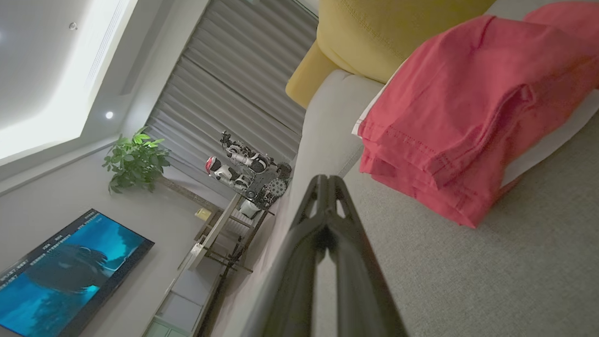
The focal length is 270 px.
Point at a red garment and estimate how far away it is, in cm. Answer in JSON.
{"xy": [495, 105], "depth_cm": 17.8}
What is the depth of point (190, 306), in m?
2.252
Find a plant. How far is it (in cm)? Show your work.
Location: (134, 164)
Edge pixels: (115, 193), (153, 138)
Size in the image = sqrt((153 - 115)**2 + (193 - 138)**2) = 67 px
Real size ~ 75.6 cm
Depth = focal length * real size / size in the image = 270 * 75.6 / 67 = 304.7 cm
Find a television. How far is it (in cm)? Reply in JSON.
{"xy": [55, 266], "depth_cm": 210.7}
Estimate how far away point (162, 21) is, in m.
3.282
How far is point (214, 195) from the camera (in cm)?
406.7
